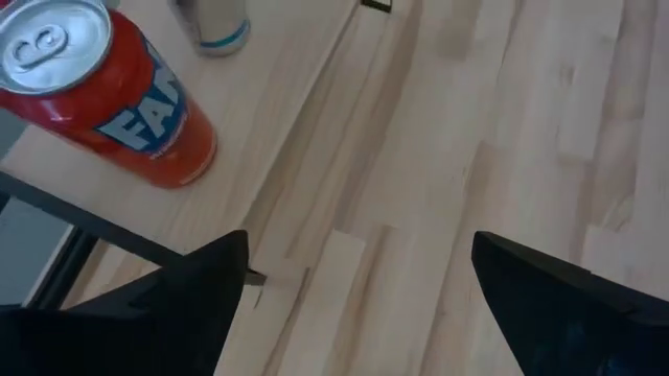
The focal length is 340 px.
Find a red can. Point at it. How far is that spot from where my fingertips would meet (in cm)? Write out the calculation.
Where the fingertips would meet: pixel (368, 250), depth: about 11.0 cm
Red can: pixel (106, 95), depth: about 14.5 cm
Forward = object depth - fingertip depth = 14.5 - 11.0 = 3.5 cm
Right of the fingertips: about -11.0 cm
Down from the fingertips: about -6.1 cm
Straight-line distance = sqrt(forward^2 + right^2 + down^2) = sqrt(3.5^2 + (-11.0)^2 + (-6.1)^2) = 13.1 cm
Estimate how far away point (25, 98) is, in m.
0.138
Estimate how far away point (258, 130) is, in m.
0.259
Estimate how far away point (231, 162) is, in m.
0.252
